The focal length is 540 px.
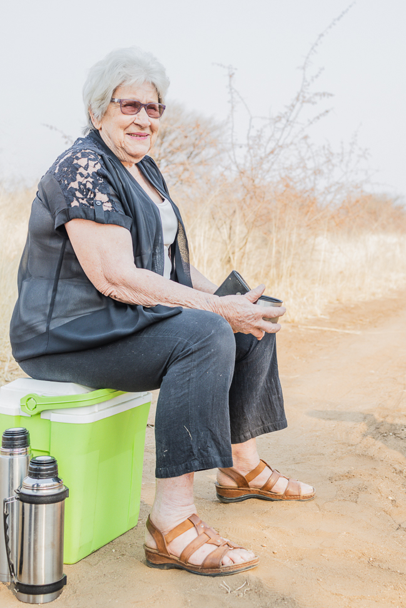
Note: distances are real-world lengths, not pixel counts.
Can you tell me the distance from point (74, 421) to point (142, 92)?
1.11 m

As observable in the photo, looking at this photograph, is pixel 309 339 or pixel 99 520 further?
pixel 309 339

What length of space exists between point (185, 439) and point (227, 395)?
0.18m

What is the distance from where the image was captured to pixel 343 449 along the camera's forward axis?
2748 millimetres

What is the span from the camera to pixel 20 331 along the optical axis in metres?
1.65

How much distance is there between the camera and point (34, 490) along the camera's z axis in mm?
1387

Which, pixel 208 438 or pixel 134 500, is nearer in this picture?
pixel 208 438

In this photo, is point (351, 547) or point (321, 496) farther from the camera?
point (321, 496)

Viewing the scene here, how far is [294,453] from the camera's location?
271cm

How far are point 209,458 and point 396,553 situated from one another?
2.38 ft

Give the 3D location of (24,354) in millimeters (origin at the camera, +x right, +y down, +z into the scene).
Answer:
(-540, 154, 1643)

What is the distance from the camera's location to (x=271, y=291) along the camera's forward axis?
24.3ft

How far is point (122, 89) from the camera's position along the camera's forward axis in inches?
71.7

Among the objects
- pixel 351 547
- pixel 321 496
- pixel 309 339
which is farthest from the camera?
pixel 309 339

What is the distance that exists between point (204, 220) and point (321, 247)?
3342 millimetres

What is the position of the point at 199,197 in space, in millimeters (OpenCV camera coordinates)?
(-48, -1354, 6917)

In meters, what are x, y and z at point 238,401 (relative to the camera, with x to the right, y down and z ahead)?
(0.13, 0.36, 2.02)

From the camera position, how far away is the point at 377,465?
251cm

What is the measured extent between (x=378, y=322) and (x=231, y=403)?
552 centimetres

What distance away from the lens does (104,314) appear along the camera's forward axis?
162 cm

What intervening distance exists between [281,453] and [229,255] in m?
4.30

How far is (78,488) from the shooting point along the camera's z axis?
1.56 meters

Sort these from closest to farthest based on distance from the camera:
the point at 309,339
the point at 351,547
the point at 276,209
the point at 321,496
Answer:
1. the point at 351,547
2. the point at 321,496
3. the point at 309,339
4. the point at 276,209
